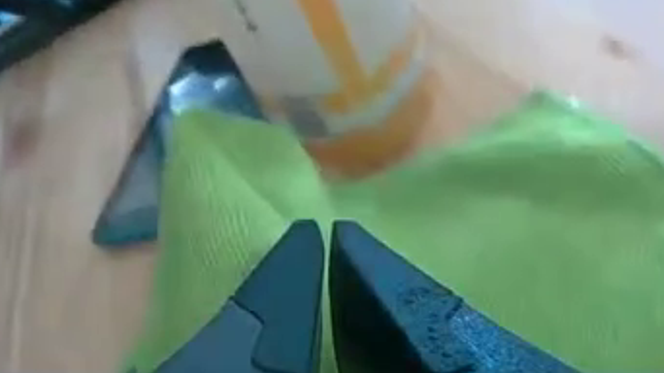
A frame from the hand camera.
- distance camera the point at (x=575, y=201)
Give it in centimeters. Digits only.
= 24.6
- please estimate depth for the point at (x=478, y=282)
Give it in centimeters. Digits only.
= 23.5
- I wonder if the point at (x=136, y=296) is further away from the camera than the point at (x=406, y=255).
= Yes
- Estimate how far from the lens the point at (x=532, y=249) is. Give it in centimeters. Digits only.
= 23.7
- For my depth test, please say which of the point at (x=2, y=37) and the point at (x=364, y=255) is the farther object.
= point at (x=2, y=37)
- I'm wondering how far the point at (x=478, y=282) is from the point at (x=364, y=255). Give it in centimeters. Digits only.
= 15.4
